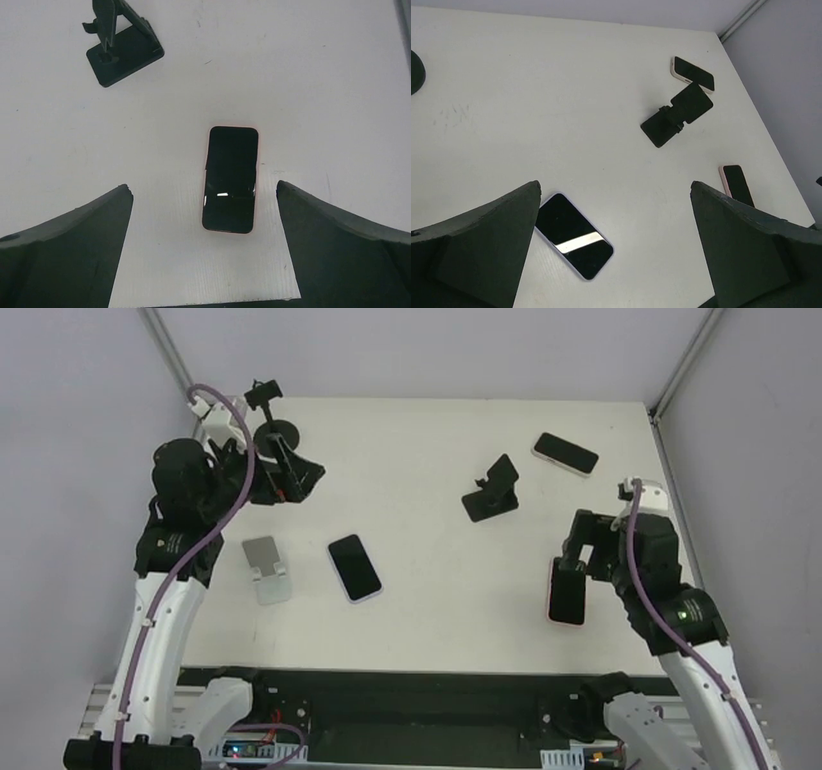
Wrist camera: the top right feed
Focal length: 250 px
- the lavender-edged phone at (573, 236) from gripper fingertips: 12.0 inches
